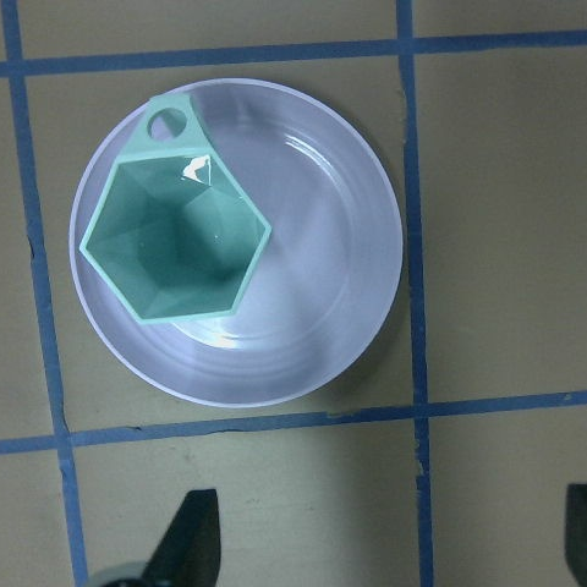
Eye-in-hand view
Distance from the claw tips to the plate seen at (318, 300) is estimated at 0.218 m.
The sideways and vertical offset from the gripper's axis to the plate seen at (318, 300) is 0.031 m to the left and 0.031 m up.
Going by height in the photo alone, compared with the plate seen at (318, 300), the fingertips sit lower.
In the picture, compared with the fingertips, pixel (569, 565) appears lower.
